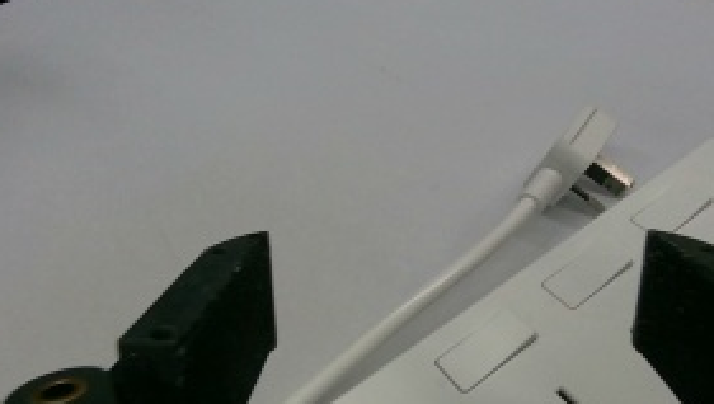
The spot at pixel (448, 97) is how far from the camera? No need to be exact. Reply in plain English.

The depth is 30 cm.

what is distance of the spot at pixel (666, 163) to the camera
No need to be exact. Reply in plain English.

24 cm, roughly.

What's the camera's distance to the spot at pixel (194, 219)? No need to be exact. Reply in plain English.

Depth: 26 cm.

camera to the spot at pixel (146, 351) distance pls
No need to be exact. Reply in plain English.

Approximately 7 cm.

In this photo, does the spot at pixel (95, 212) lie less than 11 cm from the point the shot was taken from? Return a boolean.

false

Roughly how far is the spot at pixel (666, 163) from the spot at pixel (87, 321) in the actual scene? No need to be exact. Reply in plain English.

~25 cm

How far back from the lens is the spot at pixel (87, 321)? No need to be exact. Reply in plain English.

It's about 23 cm away.

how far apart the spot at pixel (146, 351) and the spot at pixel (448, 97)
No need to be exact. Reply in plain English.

Looks like 26 cm.

